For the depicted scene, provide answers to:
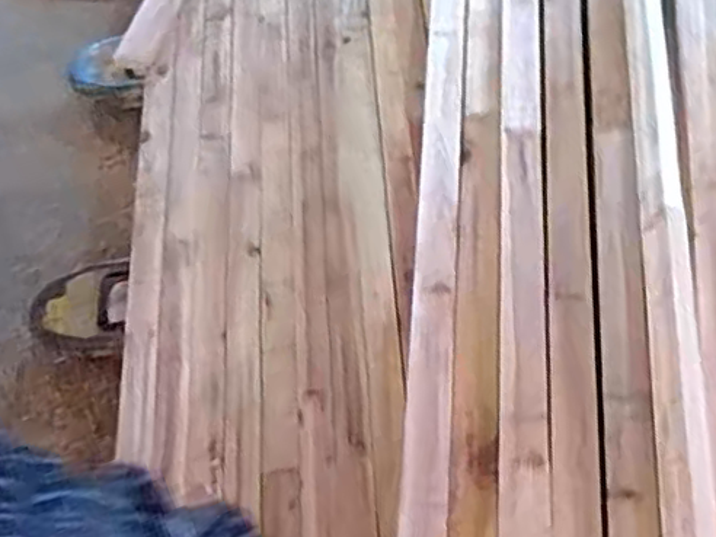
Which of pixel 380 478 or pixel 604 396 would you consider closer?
pixel 604 396

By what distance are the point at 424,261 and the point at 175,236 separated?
40.5 centimetres

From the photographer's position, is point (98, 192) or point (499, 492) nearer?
point (499, 492)

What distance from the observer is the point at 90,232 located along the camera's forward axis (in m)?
1.492

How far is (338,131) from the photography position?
1114 mm

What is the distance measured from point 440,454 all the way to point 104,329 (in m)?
0.825

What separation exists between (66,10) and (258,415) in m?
1.207

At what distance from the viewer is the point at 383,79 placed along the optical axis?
1.134 metres

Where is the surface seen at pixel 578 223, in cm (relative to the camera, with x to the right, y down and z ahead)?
(21.4, -4.4, 77.9)

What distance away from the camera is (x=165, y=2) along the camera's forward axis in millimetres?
1268

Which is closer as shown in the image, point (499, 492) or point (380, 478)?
point (499, 492)

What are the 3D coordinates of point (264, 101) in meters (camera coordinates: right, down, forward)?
(-0.131, -0.236, 1.162)

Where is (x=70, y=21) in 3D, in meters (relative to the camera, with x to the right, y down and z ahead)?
(-0.603, -0.522, 1.766)

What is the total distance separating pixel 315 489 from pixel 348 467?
0.141 feet

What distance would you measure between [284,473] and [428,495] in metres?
0.277

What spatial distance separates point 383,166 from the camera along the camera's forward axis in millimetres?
1078

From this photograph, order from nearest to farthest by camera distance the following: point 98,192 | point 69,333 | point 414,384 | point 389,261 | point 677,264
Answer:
point 677,264, point 414,384, point 389,261, point 69,333, point 98,192

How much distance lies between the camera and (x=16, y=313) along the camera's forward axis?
143.9 cm

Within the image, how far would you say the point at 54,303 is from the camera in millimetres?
1380

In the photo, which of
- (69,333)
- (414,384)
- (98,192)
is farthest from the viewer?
(98,192)

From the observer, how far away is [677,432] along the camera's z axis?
56.4 cm

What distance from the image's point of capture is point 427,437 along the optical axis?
71.3 cm

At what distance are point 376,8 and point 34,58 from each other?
856mm
